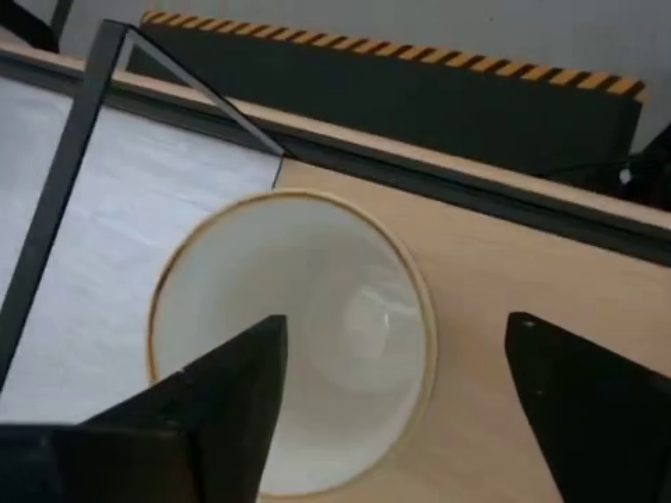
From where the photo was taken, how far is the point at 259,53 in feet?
4.28

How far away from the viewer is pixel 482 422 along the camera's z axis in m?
0.22

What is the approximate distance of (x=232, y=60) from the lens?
132.9cm

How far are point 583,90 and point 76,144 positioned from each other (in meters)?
1.15

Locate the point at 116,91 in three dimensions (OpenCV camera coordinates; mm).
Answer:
(-174, -127, 364)

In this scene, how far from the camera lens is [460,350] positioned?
0.749ft

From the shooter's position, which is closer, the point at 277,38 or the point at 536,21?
the point at 536,21

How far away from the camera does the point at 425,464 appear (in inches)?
8.94

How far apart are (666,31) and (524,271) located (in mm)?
1150

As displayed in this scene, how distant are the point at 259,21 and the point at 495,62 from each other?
0.70 metres

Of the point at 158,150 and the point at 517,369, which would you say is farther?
the point at 158,150

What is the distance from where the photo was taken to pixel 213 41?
1.36 m

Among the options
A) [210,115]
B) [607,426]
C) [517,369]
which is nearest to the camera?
[607,426]

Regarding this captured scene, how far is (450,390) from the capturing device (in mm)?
228

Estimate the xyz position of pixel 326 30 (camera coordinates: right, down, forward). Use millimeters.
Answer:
(-25, -627, 1280)

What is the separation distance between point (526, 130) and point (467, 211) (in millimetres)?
938

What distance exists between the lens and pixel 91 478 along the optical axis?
0.04m
